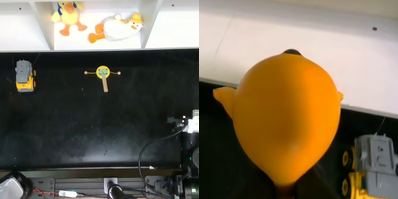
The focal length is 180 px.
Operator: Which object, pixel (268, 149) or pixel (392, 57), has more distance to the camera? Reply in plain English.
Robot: Between pixel (268, 149) and pixel (392, 57), the one lying at greater depth is pixel (392, 57).
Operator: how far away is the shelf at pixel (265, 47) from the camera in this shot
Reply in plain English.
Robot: In camera coordinates, the shelf at pixel (265, 47) has a depth of 0.296 metres.
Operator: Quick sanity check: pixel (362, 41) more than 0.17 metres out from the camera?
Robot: Yes.
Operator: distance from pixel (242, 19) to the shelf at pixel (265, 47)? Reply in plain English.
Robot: The distance from pixel (242, 19) to the shelf at pixel (265, 47) is 0.084 metres.
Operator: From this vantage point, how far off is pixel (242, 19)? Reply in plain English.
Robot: The image puts pixel (242, 19) at a depth of 0.324 metres.
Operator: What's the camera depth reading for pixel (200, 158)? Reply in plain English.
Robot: The estimated depth of pixel (200, 158) from the camera is 0.288 metres.
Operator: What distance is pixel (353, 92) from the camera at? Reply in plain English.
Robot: The camera sees pixel (353, 92) at a depth of 0.271 metres.
